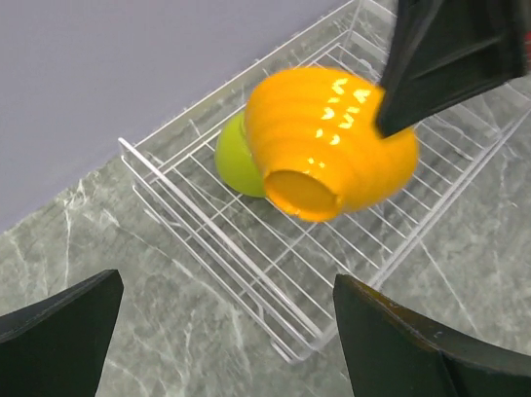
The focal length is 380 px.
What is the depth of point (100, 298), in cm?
12.9
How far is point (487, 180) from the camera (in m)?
0.524
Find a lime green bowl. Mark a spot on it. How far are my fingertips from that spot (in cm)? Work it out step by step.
Where the fingertips would meet: at (226, 281), depth ≈ 14.9 cm
Lime green bowl: at (237, 169), depth ≈ 42.5 cm
Ahead = object depth - fingertip depth = 42.5 - 14.9 = 27.6 cm
Right of the fingertips ≈ 0.1 cm
Down from the fingertips ≈ -9.1 cm
Straight-line distance = √(ahead² + right² + down²) = √(27.6² + 0.1² + (-9.1)²) = 29.1 cm
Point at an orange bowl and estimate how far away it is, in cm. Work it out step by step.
Position in the image: (325, 162)
Edges: (308, 68), (355, 211)
Size in the image = √((355 - 308)² + (211 - 68)²) = 151 px
Actual size ≈ 9.5 cm
Distance = focal length × actual size / size in the image = 380 × 9.5 / 151 = 23.9 cm
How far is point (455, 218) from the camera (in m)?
0.495
